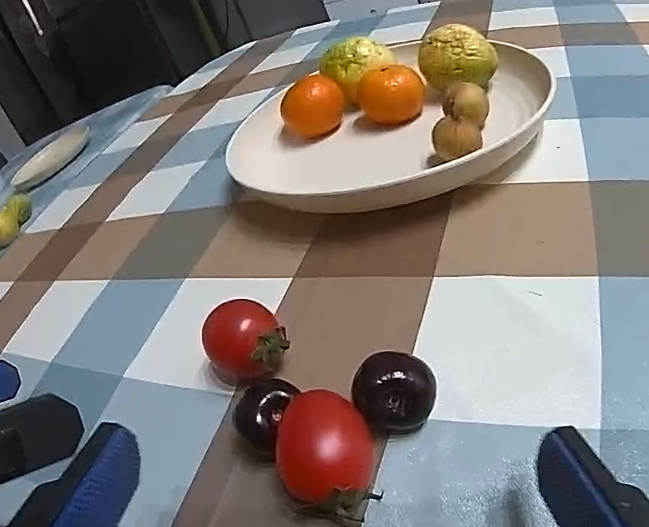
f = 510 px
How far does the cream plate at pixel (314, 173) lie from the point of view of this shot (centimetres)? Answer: 29.2 centimetres
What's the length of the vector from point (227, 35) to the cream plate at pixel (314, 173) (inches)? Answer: 88.1 inches
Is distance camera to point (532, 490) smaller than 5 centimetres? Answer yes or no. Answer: no
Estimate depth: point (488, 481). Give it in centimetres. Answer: 13.1 centimetres
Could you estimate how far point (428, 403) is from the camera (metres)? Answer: 0.144 metres
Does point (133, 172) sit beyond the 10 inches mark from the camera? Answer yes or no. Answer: yes
